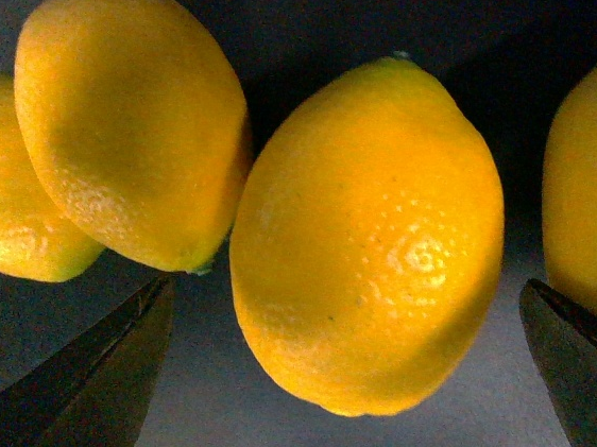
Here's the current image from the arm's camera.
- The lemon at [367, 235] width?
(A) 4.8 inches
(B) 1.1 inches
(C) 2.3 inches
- (C)
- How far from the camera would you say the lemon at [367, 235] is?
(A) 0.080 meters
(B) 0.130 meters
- (A)
